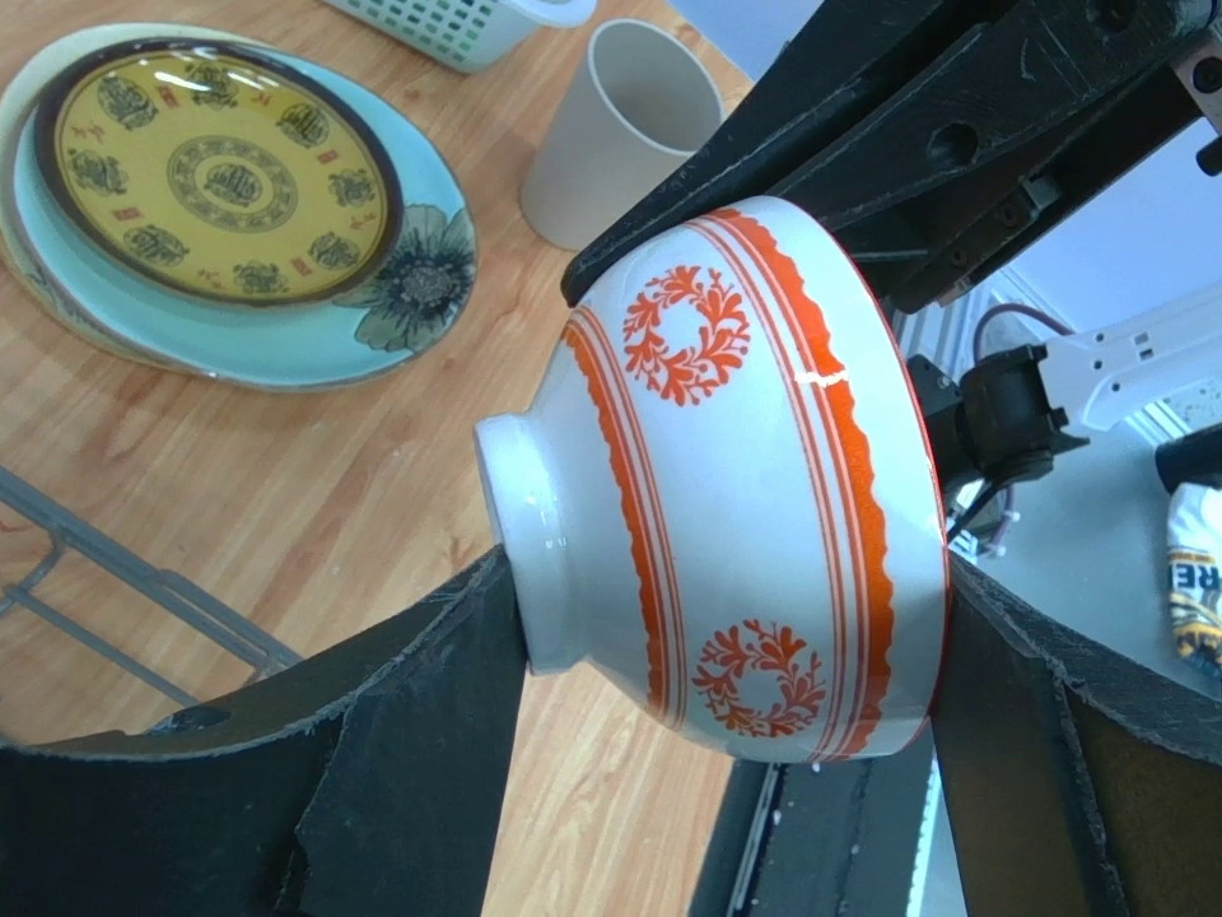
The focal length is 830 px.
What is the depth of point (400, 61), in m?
0.516
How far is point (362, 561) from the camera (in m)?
0.410
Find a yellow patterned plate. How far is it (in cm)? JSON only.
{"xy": [213, 173], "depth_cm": 40.0}
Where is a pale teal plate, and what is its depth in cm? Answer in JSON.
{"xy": [409, 288], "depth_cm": 44.2}
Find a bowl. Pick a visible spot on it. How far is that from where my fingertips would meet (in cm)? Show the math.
Where the fingertips would meet: pixel (729, 572), depth ≈ 14.9 cm
Bowl: pixel (731, 460), depth ≈ 12.1 cm
Forward = object depth − fingertip depth = 12.1 − 14.9 = -2.8 cm
Right of the fingertips ≈ 0.0 cm
Down from the fingertips ≈ -2.0 cm
Distance = √(forward² + right² + down²) = √((-2.8)² + 0.0² + (-2.0)²) = 3.4 cm
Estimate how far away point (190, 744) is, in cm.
6.2
